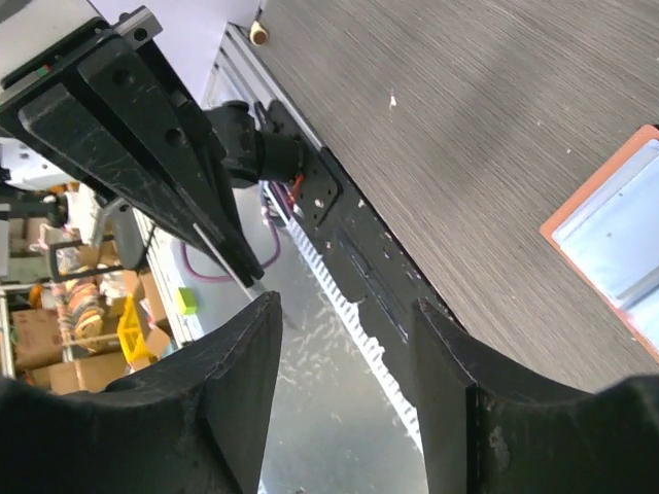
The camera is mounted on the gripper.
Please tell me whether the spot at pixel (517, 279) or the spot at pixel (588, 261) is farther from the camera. the spot at pixel (517, 279)
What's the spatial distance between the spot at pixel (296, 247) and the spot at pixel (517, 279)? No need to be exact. Estimated: 317 millimeters.
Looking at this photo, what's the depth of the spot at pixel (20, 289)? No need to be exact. The camera is 3838 millimeters from the spot at pixel (20, 289).
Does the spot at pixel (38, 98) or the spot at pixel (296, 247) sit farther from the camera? I think the spot at pixel (296, 247).
